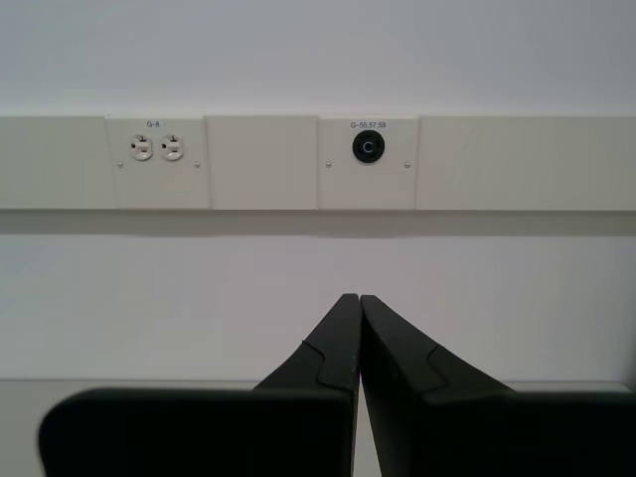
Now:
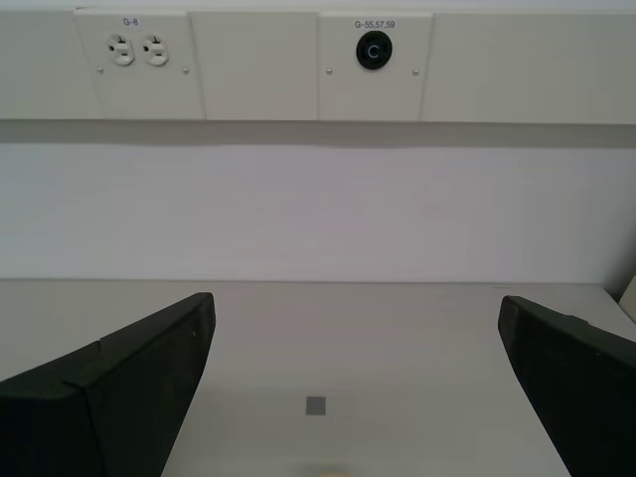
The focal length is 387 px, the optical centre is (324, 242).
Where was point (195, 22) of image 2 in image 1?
[210, 125]
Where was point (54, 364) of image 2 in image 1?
on the gripper
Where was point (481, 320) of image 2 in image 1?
hidden
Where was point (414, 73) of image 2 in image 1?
[406, 165]
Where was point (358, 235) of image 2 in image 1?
hidden
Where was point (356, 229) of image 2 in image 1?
hidden
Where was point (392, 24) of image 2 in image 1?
[383, 124]
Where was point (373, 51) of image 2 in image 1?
[367, 146]
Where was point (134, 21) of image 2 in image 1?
[156, 123]
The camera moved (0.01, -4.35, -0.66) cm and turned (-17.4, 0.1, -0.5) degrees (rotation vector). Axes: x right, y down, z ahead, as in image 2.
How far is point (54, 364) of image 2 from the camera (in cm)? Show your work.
In image 1: it moves with the camera, so can't triangulate
Depth by eye ≈ 6.4 cm
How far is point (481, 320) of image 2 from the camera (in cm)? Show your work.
In image 1: hidden, so can't triangulate
Depth by eye ≈ 61.0 cm
